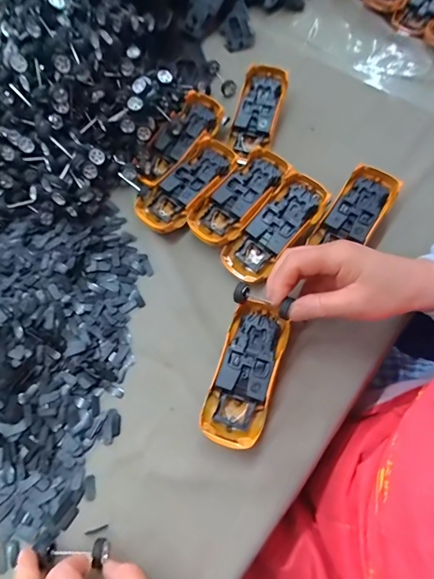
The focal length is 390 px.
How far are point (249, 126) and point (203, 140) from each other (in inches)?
2.52

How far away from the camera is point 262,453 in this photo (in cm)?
32.9

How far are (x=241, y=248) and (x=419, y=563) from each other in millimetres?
293

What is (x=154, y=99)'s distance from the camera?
1.477 feet

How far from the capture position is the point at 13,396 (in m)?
0.356

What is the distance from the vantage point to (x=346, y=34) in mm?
552

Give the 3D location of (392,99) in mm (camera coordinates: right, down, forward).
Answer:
(228, -247, 504)

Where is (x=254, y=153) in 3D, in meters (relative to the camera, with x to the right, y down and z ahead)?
(0.042, -0.155, 0.442)

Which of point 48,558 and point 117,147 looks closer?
point 48,558

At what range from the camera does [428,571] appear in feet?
0.676

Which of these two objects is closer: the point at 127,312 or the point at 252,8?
the point at 127,312

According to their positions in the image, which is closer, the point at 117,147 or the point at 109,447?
the point at 109,447

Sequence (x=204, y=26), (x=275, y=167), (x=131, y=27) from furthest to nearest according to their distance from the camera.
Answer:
1. (x=204, y=26)
2. (x=131, y=27)
3. (x=275, y=167)

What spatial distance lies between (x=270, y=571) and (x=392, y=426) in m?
0.188

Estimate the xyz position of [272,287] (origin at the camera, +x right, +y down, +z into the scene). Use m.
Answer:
(0.047, -0.002, 0.332)

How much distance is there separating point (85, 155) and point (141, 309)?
0.182 meters

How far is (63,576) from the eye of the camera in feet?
0.860

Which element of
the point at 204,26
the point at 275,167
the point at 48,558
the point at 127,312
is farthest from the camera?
the point at 204,26

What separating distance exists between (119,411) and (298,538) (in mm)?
223

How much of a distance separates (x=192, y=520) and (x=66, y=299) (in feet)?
0.773

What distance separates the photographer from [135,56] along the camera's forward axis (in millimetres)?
484

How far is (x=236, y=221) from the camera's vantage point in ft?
1.356

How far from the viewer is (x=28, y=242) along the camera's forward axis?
1.381 ft
